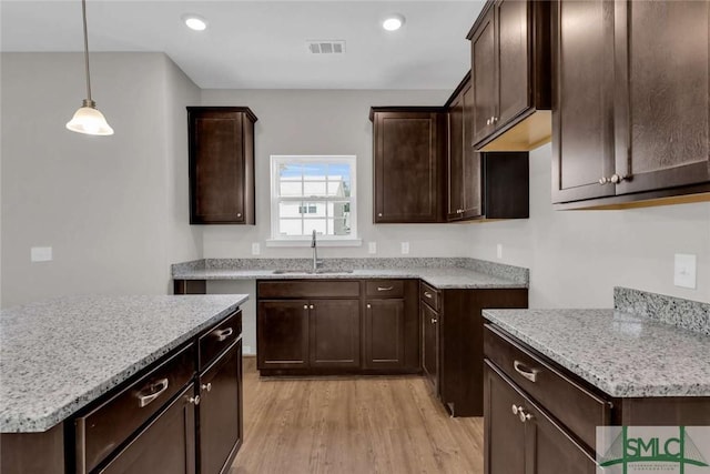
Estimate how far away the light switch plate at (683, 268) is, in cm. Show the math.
Edges: (685, 253), (684, 288)
Actual size ≈ 12.6 cm
Size in the image = √((685 − 684)² + (288 − 253)²) = 35 px
Focal length ≈ 350 px
Depth = focal length × actual size ÷ size in the image = 350 × 12.6 ÷ 35 = 126.0 cm
